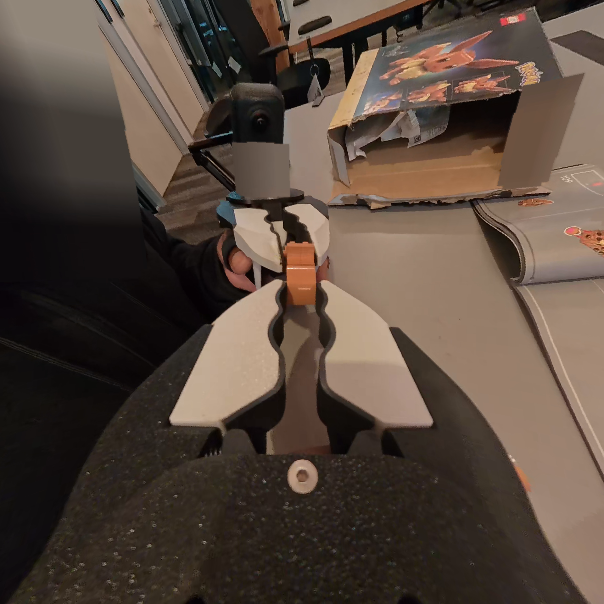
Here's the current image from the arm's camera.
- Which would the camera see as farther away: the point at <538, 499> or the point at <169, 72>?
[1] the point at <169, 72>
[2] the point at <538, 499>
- [1]
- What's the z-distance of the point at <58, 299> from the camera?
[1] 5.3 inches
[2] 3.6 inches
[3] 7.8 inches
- [3]
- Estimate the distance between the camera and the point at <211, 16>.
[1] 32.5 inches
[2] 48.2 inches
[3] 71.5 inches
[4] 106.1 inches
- [3]
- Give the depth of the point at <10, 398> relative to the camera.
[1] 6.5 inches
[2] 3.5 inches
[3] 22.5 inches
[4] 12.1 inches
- [1]
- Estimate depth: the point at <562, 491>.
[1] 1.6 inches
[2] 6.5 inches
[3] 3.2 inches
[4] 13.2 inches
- [2]
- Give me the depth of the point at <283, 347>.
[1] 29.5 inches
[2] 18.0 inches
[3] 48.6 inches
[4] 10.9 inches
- [4]
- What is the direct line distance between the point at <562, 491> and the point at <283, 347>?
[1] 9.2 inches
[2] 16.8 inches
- [1]
